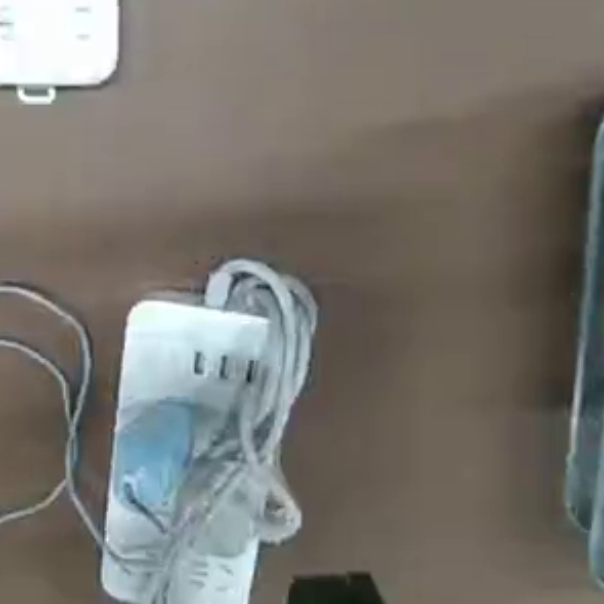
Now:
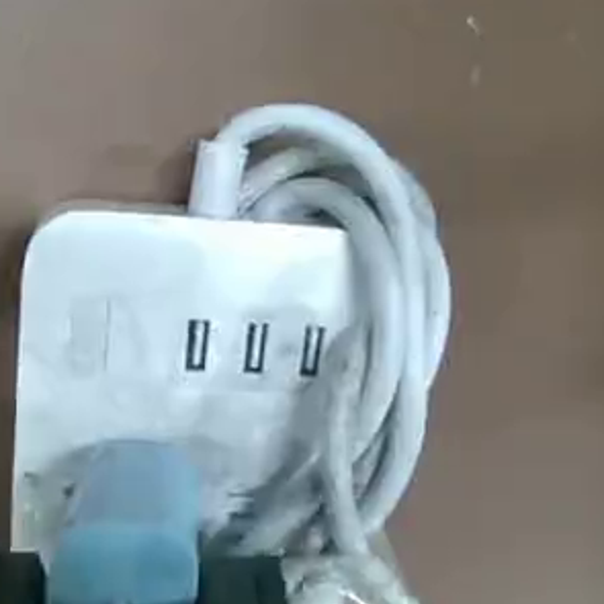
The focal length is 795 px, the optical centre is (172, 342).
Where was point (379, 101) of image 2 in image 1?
[321, 249]
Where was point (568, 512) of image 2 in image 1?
[451, 486]
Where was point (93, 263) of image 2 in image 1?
[156, 324]
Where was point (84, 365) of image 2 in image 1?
[149, 367]
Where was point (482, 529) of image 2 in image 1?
[388, 484]
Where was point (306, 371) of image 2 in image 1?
[247, 382]
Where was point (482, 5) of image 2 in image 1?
[384, 201]
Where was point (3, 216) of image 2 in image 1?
[126, 296]
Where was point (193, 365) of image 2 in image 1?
[196, 373]
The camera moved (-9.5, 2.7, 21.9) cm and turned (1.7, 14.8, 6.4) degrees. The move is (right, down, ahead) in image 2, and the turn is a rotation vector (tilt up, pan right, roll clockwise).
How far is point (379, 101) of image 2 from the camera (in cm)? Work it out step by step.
Match in image 1: (321, 249)
Lens distortion: small
With the camera's turn undone = (321, 249) rotated by (-1.7, -14.8, -6.4) degrees = (104, 270)
Shift in x = 104 - 379 = -275 px
Pixels from centre = 104 - 172 = -68 px
Depth = (focal length × move right - pixels from centre × move ahead) / shift = (795 × (-9.5) - (-68) × 21.9) / (-275) = (-7552.5 - (-1489.2)) / (-275) = -6063.3 / (-275) = 22.0 cm
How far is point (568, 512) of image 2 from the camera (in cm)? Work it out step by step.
Match in image 1: (451, 486)
Lens distortion: small
With the camera's turn undone = (451, 486) rotated by (-1.7, -14.8, -6.4) degrees = (251, 482)
Shift in x = 251 - 568 = -317 px
Pixels from centre = 251 - 172 = 79 px
Depth = (focal length × move right - pixels from centre × move ahead) / shift = (795 × (-9.5) - 79 × 21.9) / (-317) = (-7552.5 - 1730.1) / (-317) = -9282.6 / (-317) = 29.3 cm
